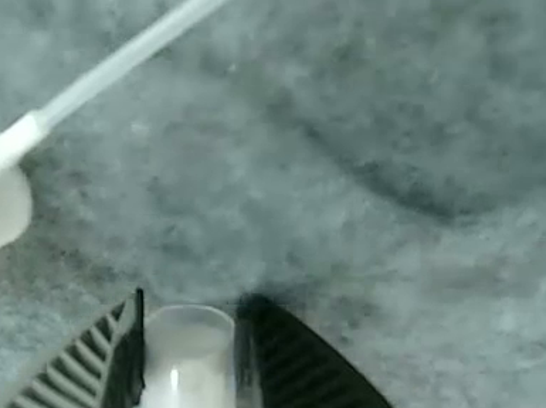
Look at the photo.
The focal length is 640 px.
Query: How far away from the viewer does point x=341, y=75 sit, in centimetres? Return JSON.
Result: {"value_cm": 11.5}
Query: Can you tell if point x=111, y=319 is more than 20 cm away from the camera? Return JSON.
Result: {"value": false}
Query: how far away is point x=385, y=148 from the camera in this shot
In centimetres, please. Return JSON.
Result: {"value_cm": 11.9}
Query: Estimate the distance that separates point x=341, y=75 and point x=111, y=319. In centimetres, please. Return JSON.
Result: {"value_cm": 6.2}
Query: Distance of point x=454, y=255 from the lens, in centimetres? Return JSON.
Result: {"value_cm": 12.6}
